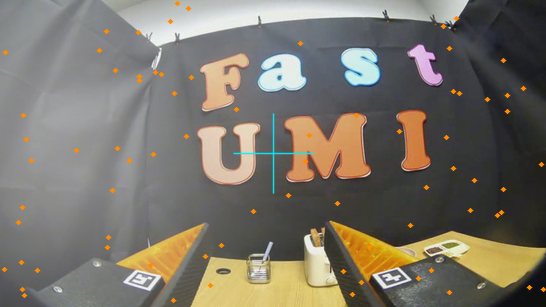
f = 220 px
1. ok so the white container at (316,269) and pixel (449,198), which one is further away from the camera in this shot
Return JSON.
{"estimate": "pixel (449,198)"}
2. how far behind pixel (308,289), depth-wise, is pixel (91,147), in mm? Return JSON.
{"estimate_mm": 178}
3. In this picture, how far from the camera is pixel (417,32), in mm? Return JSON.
{"estimate_mm": 934}
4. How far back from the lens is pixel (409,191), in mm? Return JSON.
{"estimate_mm": 790}
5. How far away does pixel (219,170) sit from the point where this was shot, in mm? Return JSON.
{"estimate_mm": 921}
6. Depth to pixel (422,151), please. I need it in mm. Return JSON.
{"estimate_mm": 813}
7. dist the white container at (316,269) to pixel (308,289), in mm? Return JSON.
{"estimate_mm": 73}
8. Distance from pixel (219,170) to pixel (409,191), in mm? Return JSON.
{"estimate_mm": 811}
